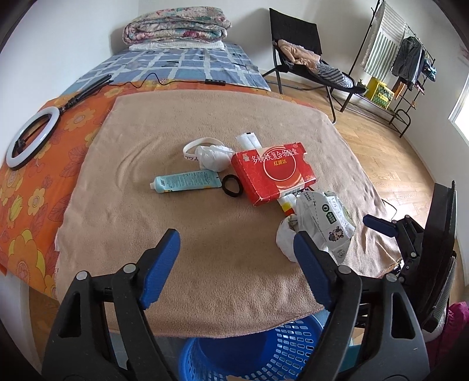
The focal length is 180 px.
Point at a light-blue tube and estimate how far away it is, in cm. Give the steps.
Position in the image: (204, 179)
Endpoints: (150, 184), (219, 177)
Size in the image = sqrt((219 - 150)^2 + (184 - 177)^2) = 69 px
Physical size: about 10.5 cm
Depth = focal length * physical size / size in the image = 180 * 10.5 / 69 = 27.4 cm
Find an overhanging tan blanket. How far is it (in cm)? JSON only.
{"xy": [232, 283], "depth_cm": 19.7}
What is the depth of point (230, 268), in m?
0.21
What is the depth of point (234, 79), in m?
0.62
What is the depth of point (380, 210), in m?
0.33
